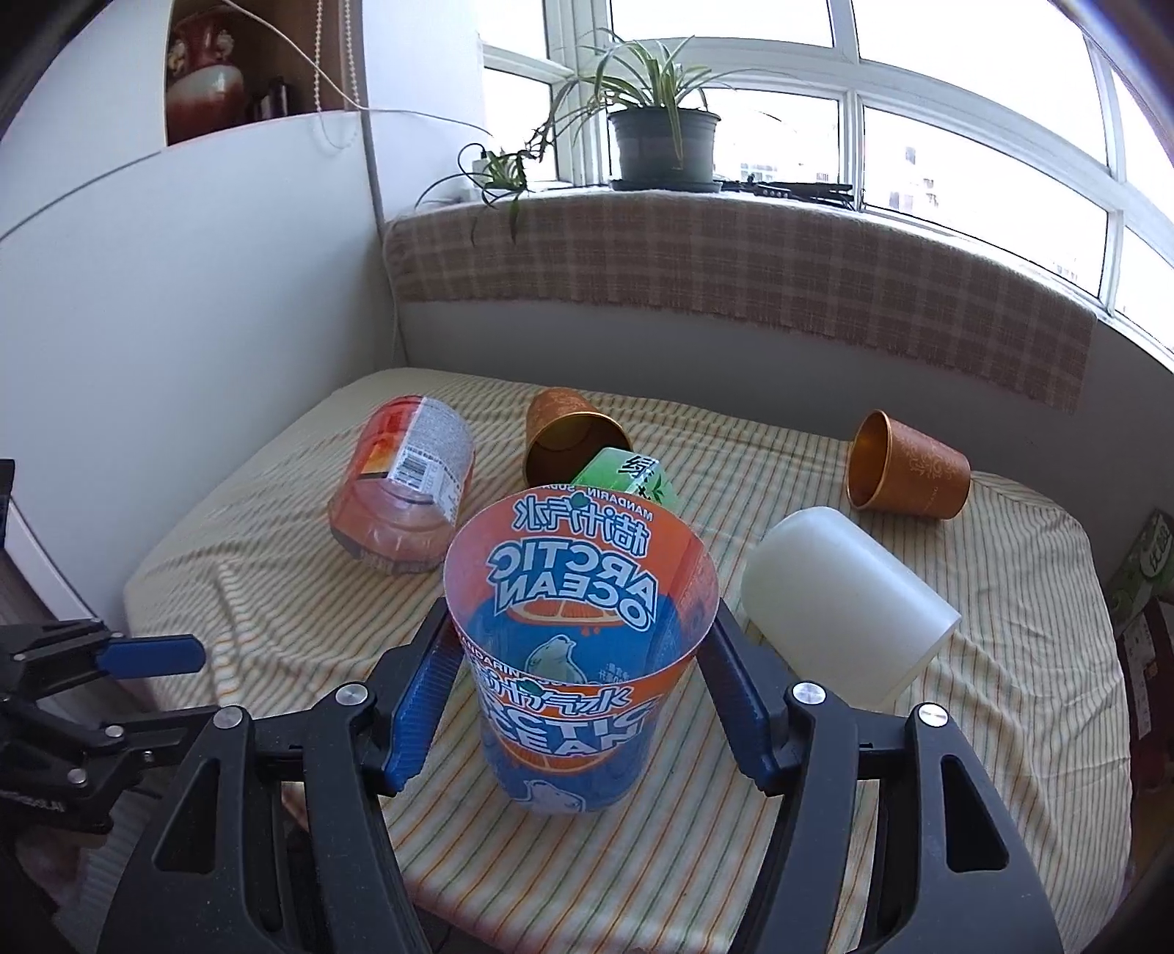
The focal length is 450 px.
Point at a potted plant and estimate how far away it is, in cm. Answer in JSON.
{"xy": [646, 111], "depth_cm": 39.8}
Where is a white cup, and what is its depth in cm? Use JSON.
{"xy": [850, 617], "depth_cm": 15.0}
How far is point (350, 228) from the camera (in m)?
0.502
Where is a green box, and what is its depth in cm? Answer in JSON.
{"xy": [625, 472], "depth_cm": 24.5}
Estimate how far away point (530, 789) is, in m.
0.123
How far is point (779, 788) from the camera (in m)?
0.060
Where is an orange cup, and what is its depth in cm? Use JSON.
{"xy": [899, 472], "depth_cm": 23.8}
